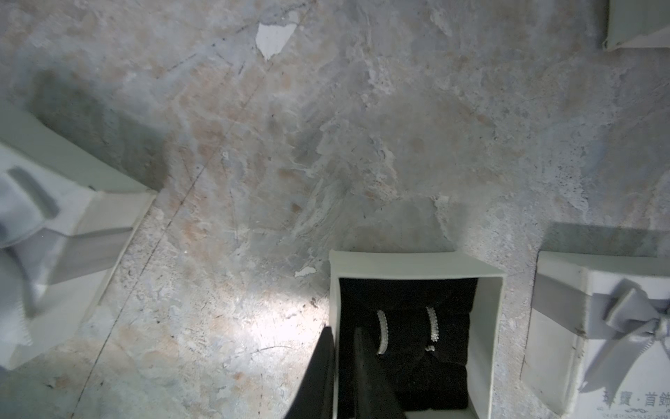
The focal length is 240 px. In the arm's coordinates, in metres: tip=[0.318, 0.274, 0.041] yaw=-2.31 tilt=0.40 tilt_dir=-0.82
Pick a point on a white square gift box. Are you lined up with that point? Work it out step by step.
White square gift box: at (596, 361)
Where the gripper would land: (341, 328)
Error right in the picture ≈ 0.125 m
Error up in the picture ≈ -0.020 m
Picture right, in the arm's axes = (cos(yaw), sin(yaw)) = (cos(-2.31), sin(-2.31)) = (-0.674, -0.739)
Picture up, in the arm's axes = (-sin(yaw), cos(yaw)) = (0.739, -0.674)
Move = error right × picture right + error up × picture up = 0.125 × (-0.674, -0.739) + (-0.020) × (0.739, -0.674) = (-0.099, -0.079) m
New position = tip + move = (0.318, 0.274) + (-0.099, -0.079) = (0.219, 0.195) m
Distance to move = √((-0.099)² + (-0.079)²) = 0.127 m
Lined up (within 0.02 m)? 0.127 ≥ 0.02, so no
